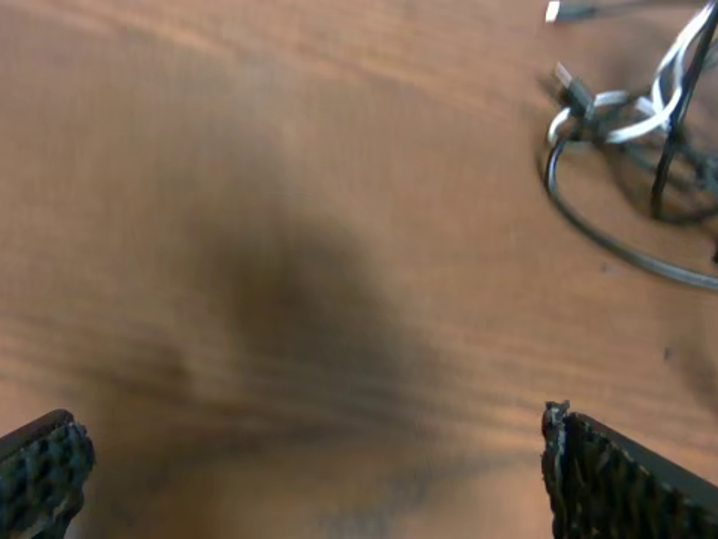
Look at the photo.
jaw alignment to the small plug at pixel (576, 96) (inches; count right and up as positive): [5.6, 1.6]
